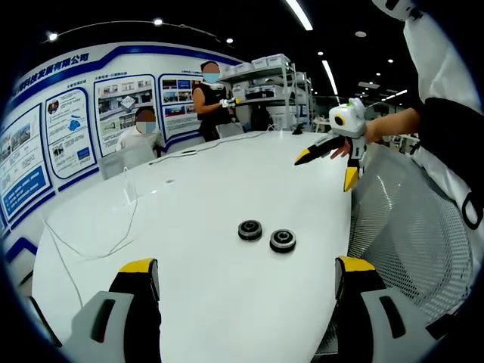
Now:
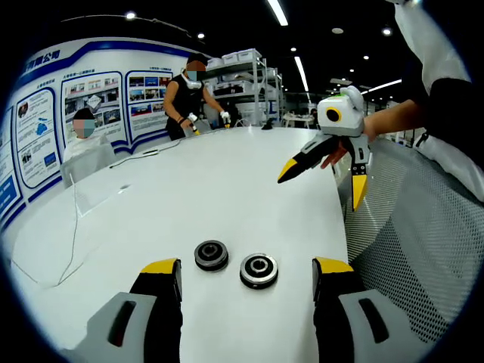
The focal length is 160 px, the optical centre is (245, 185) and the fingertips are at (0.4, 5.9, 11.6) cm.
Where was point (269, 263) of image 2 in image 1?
[290, 235]
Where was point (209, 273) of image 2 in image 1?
[248, 241]
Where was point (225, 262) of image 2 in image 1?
[260, 234]
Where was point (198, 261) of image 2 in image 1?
[241, 232]
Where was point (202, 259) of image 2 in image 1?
[244, 231]
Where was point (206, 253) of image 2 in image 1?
[247, 227]
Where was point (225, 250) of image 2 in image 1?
[260, 226]
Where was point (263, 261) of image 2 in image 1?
[286, 233]
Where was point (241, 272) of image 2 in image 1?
[271, 240]
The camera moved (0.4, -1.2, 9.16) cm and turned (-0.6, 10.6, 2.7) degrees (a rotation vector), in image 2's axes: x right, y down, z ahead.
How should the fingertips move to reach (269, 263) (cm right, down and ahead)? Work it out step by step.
Match in image 1: (290, 235)
Lens distortion: too large to triangulate
Depth by eye ≈ 16.3 cm
Right of the camera ≈ 2.7 cm
Down from the camera ≈ 8.8 cm
From the fingertips = (right, down, depth) − fingertips = (2.7, 8.8, 16.3) − (0.4, 5.9, 11.6) = (2.3, 2.9, 4.7) cm
Between the fingers? no
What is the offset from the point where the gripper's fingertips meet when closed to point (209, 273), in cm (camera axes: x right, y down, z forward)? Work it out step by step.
Match in image 1: (248, 241)
Lens distortion: too large to triangulate
Depth by eye ≈ 17.2 cm
Right of the camera ≈ -4.4 cm
Down from the camera ≈ 10.8 cm
From the fingertips = (right, down, depth) − fingertips = (-4.4, 10.8, 17.2) − (0.4, 5.9, 11.6) = (-4.8, 4.9, 5.6) cm
Between the fingers? no
